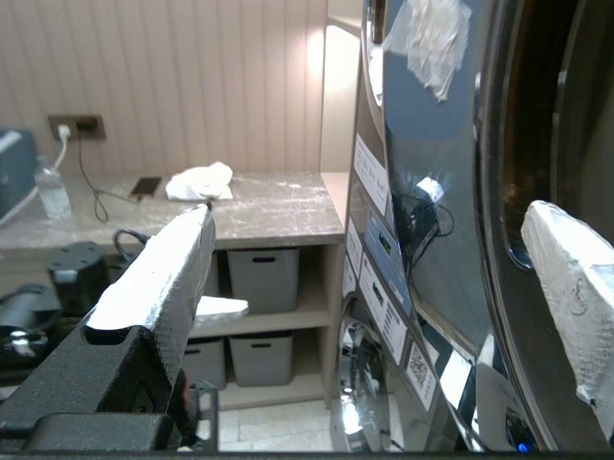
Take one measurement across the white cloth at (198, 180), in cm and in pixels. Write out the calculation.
Physical span ~ 21.7 cm
Opposite edges: (167, 182), (230, 180)
Apparent span = sqrt((230 - 167)**2 + (182 - 180)**2) = 63 px
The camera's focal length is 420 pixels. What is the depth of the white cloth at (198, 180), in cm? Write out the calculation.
Depth = focal length * physical span / apparent span = 420 * 21.7 / 63 = 144.7 cm
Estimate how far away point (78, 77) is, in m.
1.411
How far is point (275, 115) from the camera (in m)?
1.607
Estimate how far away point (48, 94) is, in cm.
142.9
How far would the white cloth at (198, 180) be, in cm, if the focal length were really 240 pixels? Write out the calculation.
Depth = focal length * physical span / apparent span = 240 * 21.7 / 63 = 82.7 cm
